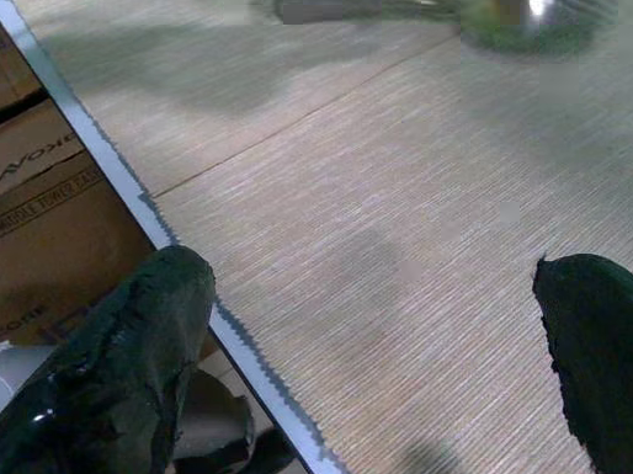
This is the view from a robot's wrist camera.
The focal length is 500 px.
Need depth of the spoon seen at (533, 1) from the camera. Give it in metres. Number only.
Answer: 0.277
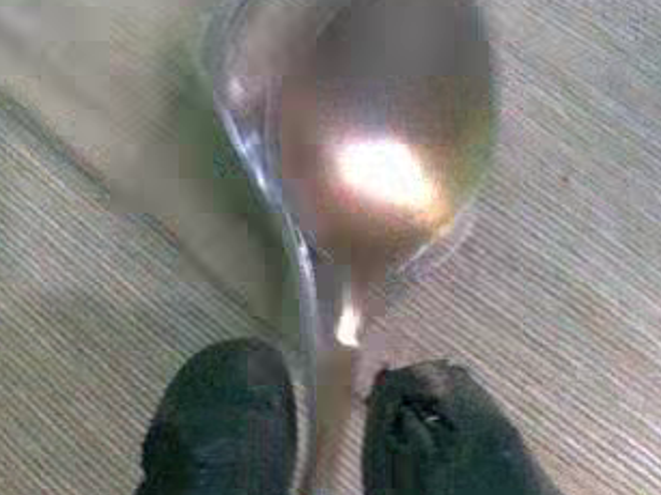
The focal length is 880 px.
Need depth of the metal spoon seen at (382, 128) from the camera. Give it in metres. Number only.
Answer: 0.136
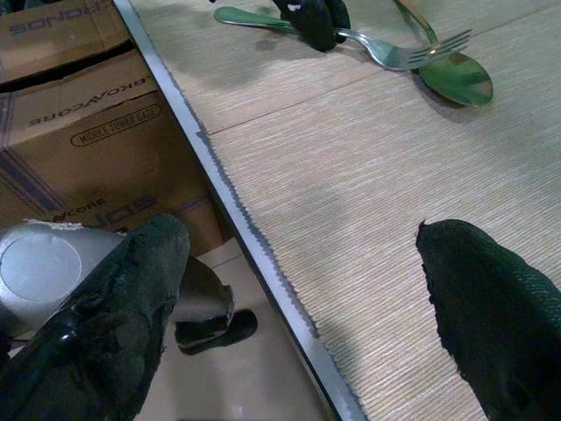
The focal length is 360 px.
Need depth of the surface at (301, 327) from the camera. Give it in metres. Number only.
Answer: 0.151
